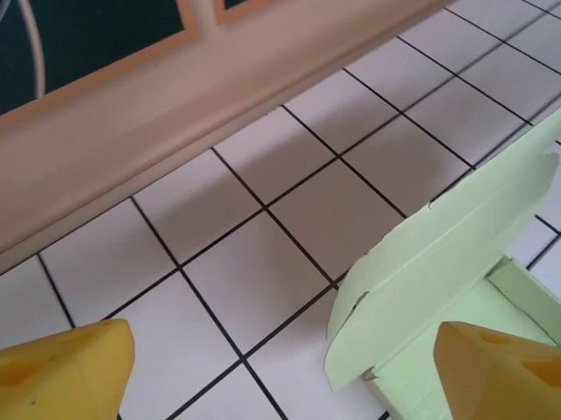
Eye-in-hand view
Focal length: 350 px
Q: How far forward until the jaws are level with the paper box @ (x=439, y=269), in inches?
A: About 4.2 inches.
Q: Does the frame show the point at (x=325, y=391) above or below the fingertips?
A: Below.
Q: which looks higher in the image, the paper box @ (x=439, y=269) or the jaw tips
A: The paper box @ (x=439, y=269).
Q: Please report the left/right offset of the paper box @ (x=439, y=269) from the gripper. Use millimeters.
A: Right 97 millimeters.
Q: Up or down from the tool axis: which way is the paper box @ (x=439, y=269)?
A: Down.
